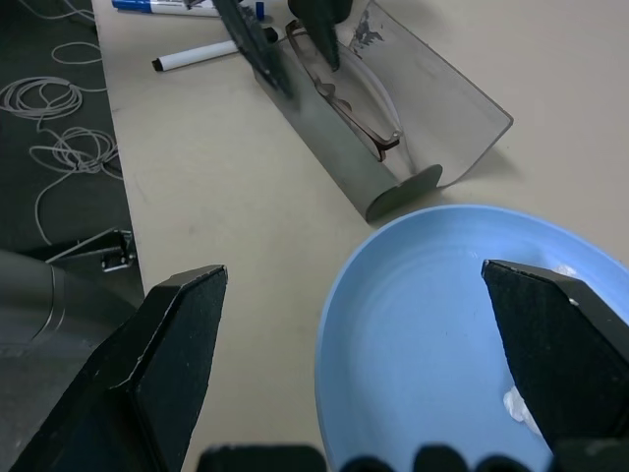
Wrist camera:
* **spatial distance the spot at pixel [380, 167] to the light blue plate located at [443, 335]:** 97 mm
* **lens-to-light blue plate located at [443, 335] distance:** 190 mm
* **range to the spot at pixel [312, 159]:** 253 mm
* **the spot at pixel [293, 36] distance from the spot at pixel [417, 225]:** 186 mm
